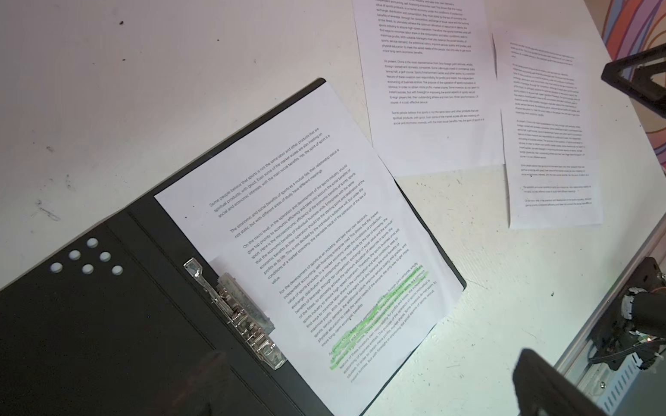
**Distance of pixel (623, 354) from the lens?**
39.3 cm

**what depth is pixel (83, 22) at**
29.7 cm

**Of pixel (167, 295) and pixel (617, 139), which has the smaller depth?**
pixel (167, 295)

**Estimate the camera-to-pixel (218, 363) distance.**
9.9 cm

